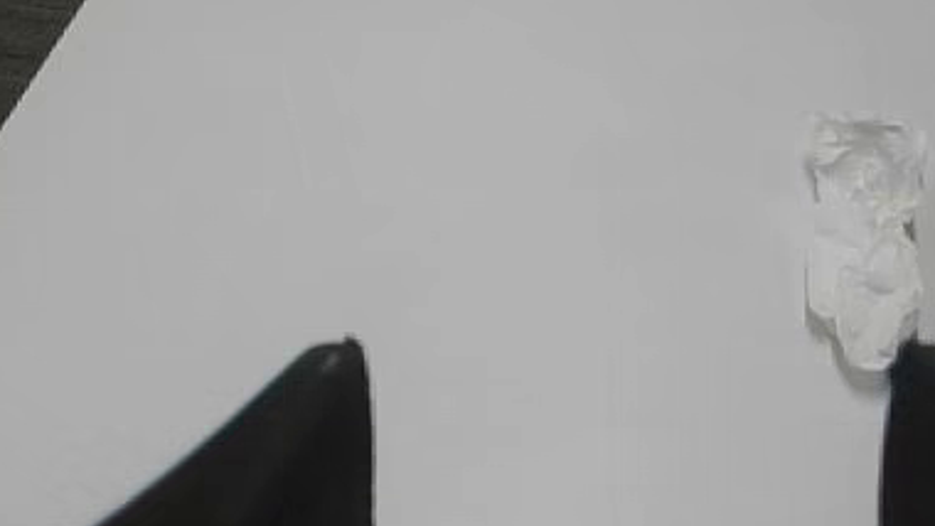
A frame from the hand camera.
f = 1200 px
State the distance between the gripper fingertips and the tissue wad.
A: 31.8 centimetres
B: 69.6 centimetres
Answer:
A
